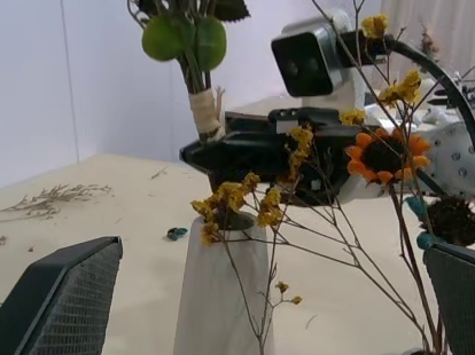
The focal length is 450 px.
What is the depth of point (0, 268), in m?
0.501
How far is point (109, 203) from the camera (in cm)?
70.3
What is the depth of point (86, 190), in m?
0.754
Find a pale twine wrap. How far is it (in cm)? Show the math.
Position in the image: (205, 107)
Edges: (205, 91), (211, 140)
Apparent span = √((211 − 205)² + (140 − 91)²) = 49 px
True span ≈ 2.6 cm
Depth = focal length × true span ÷ apparent span = 450 × 2.6 ÷ 49 = 23.9 cm
